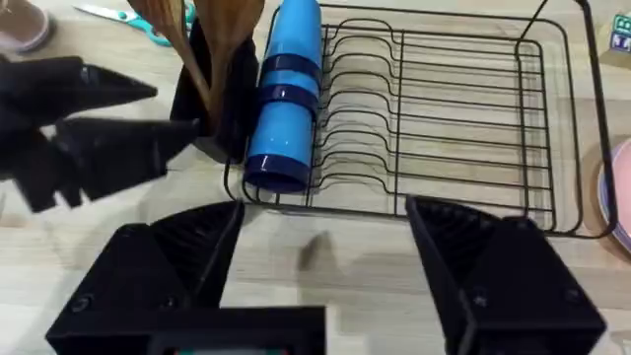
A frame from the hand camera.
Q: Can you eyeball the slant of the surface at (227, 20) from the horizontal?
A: 69°.
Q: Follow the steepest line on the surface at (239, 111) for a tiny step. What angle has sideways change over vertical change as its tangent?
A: 6°.
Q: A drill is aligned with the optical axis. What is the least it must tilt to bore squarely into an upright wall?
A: 74°.
